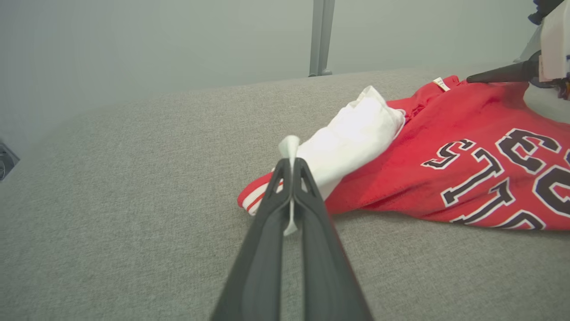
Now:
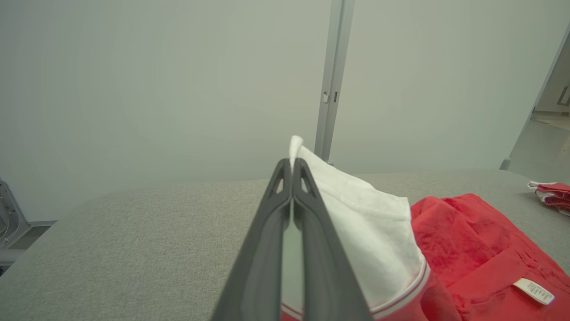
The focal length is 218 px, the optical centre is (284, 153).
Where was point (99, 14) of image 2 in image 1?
out of view
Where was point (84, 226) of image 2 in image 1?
[63, 140]
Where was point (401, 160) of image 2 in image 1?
[405, 64]
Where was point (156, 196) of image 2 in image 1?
[136, 105]
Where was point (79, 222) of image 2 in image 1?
[58, 137]
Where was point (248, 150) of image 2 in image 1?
[236, 61]
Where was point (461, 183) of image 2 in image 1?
[474, 72]
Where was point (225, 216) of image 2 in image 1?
[214, 114]
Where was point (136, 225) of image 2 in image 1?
[118, 131]
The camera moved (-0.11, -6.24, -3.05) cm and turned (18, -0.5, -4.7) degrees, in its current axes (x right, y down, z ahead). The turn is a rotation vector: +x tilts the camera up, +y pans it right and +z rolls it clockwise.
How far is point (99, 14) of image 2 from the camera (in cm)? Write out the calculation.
Same point in image 1: out of view, so can't triangulate
Depth ≈ 50.3 cm
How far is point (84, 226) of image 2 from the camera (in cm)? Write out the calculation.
Same point in image 1: (63, 140)
Lens distortion: too large to triangulate
Depth ≈ 30.9 cm
